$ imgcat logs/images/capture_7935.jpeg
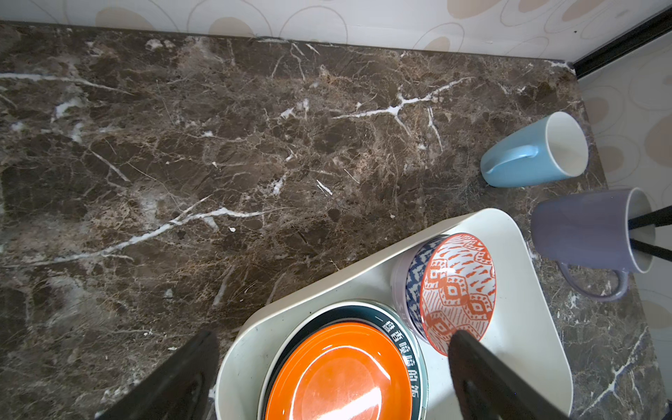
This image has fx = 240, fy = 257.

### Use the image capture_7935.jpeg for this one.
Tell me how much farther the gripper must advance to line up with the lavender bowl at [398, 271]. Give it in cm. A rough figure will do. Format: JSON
{"value_cm": 14}

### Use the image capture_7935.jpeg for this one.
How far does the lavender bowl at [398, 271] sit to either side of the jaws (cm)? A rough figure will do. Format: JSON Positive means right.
{"right_cm": 7}

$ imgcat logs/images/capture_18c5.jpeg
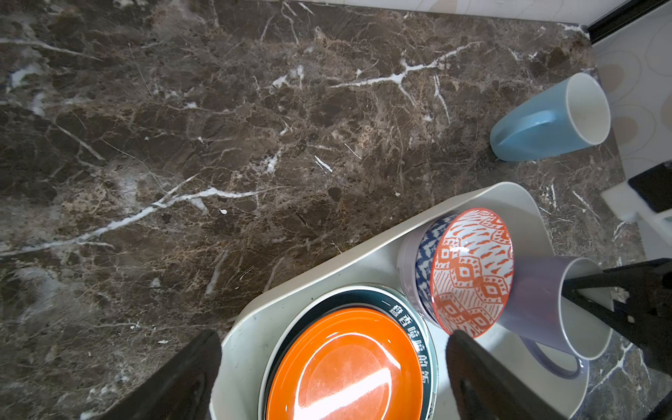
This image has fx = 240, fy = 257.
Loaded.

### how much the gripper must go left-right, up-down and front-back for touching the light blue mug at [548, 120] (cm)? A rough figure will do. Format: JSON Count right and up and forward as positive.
{"right_cm": 25, "up_cm": 5, "forward_cm": 22}

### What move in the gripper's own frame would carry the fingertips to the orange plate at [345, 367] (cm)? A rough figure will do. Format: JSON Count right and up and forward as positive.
{"right_cm": 1, "up_cm": -13, "forward_cm": 7}

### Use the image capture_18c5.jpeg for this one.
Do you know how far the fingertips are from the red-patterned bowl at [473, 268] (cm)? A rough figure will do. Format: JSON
{"value_cm": 24}

